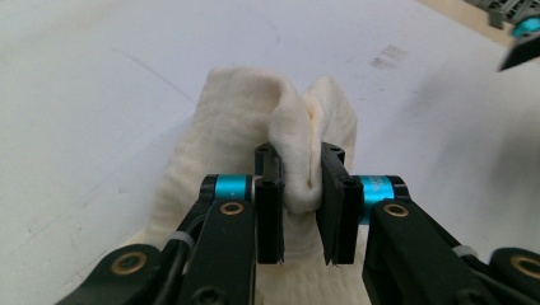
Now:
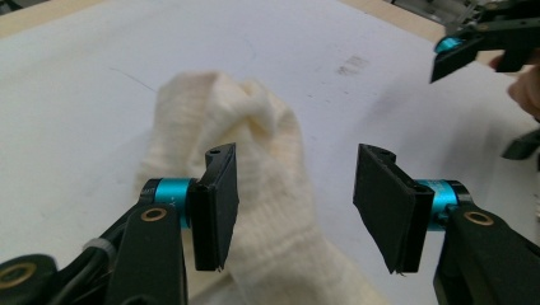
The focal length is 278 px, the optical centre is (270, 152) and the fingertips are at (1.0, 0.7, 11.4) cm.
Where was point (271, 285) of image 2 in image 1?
out of view
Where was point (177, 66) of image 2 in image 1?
[194, 50]
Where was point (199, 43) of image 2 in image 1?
[216, 24]
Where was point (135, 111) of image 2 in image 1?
[141, 102]
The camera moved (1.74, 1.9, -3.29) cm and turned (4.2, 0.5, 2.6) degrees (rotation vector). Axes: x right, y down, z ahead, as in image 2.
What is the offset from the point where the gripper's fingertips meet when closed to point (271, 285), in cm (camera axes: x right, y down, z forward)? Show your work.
Same point in image 1: out of view, so can't triangulate
Estimated depth ≈ 16.5 cm
Right of the camera = (x − centre x) × depth / focal length = (271 − 270) × 16.5 / 278 = 0.1 cm
Down from the camera = (y − centre y) × depth / focal length = (285 − 152) × 16.5 / 278 = 7.9 cm
From the fingertips = (right, down, depth) − fingertips = (0.1, 7.9, 16.5) − (1.0, 0.7, 11.4) = (-0.9, 7.2, 5.1) cm
Would the fingertips close on that exact spot? no
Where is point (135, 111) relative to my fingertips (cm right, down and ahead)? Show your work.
Same point in image 1: (141, 102)
Lens distortion: small
Without the rotation = (141, 102) rotated by (-4.2, -0.5, -2.6) degrees = (138, 129)
Parallax in y = 129 − 111 = 18 px
Pixels from centre = 129 − 152 = -23 px
Depth = (focal length × move down − pixels from centre × move ahead) / parallax = (278 × 1.9 − (-23) × (-3.29)) / 18 = (528.2 − 75.67) / 18 = 452.53 / 18 = 25.1 cm
Right of the camera = (x − centre x) × depth / focal length = (135 − 270) × 25.1 / 278 = -12.2 cm
Down from the camera = (y − centre y) × depth / focal length = (111 − 152) × 25.1 / 278 = -3.7 cm
From the fingertips = (right, down, depth) − fingertips = (-12.2, -3.7, 25.1) − (1.0, 0.7, 11.4) = (-13.2, -4.4, 13.7) cm
Would the fingertips close on that exact spot? no
